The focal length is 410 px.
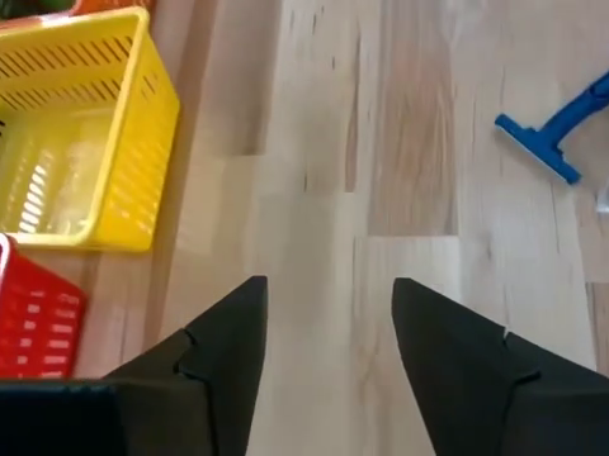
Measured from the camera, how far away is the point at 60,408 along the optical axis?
0.111 ft

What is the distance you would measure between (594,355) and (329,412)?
0.099 metres

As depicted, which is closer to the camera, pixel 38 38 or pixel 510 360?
pixel 510 360

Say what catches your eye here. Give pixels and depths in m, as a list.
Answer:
- blue razor [596, 95]: 0.162 m

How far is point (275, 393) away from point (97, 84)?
0.630ft

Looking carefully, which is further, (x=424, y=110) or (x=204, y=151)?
(x=204, y=151)

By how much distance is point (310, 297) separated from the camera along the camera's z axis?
0.593 ft

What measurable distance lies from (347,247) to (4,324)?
0.466ft

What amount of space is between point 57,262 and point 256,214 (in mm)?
117

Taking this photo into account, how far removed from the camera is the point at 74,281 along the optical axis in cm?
21.5

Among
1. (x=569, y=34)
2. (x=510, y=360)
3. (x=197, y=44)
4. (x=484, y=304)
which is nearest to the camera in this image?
(x=510, y=360)

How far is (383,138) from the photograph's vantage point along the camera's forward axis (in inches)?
7.72

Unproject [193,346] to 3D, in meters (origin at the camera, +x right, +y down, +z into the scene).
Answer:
(-0.019, 0.020, 0.068)

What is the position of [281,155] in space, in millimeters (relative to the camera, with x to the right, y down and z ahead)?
(-12, -37, 208)

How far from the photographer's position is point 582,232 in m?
0.161

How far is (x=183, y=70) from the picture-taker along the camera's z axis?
0.799 feet

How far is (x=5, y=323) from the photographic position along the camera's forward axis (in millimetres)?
157

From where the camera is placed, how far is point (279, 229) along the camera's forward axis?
0.195m
